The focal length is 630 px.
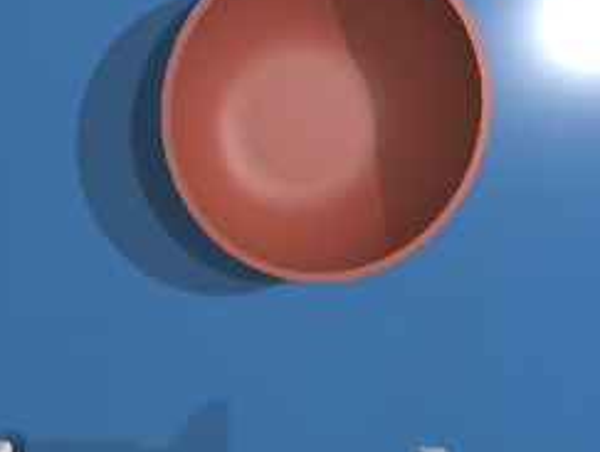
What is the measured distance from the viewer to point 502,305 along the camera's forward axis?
0.279m

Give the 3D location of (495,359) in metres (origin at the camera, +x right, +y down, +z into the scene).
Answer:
(0.081, 0.058, 0.281)

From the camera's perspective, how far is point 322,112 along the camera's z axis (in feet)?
0.819

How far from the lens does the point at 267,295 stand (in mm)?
255

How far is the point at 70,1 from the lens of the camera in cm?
22.8

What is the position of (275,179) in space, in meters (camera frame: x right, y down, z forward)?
(-0.011, -0.017, 0.248)

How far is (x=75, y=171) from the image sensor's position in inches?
9.17

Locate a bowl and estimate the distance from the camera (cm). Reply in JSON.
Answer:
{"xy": [327, 107], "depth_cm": 25.0}

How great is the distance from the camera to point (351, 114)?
0.828ft

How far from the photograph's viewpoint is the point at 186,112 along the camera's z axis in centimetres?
22.4

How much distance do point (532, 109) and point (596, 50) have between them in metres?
0.031

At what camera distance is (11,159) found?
0.745 feet
